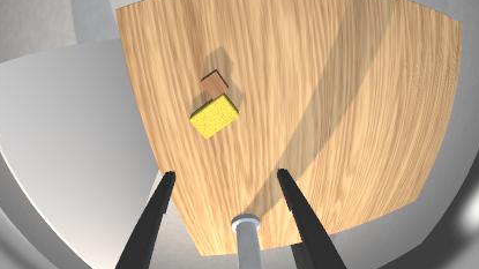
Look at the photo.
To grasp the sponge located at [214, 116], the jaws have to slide left.
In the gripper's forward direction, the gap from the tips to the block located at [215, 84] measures 0.24 m.
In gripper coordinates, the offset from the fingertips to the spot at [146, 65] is 0.16 m to the left, 0.06 m up and 0.26 m forward.
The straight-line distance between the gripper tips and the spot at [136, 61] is 0.32 m.
